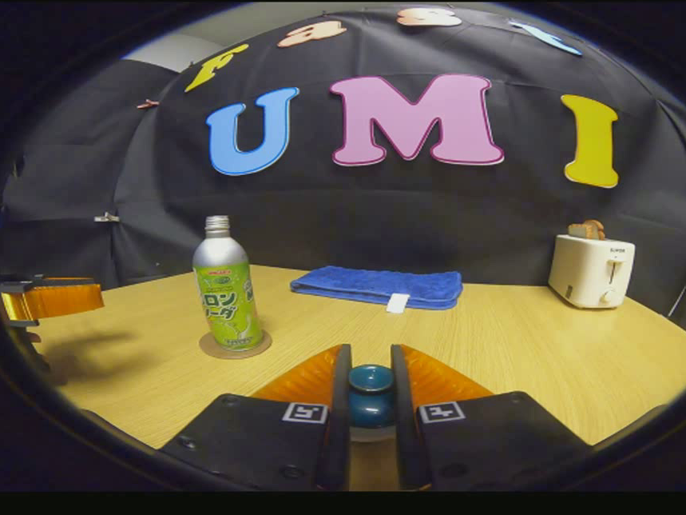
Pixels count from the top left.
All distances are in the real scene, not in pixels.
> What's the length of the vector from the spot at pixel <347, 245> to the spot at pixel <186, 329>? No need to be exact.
About 43 cm
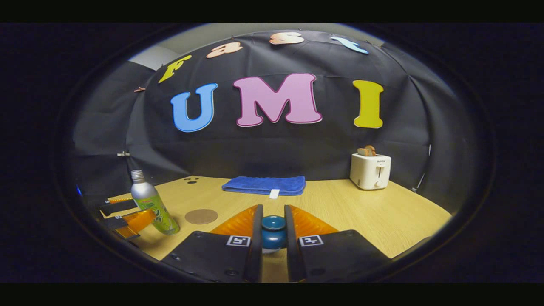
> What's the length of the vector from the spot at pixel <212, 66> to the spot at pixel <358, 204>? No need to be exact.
About 97 cm
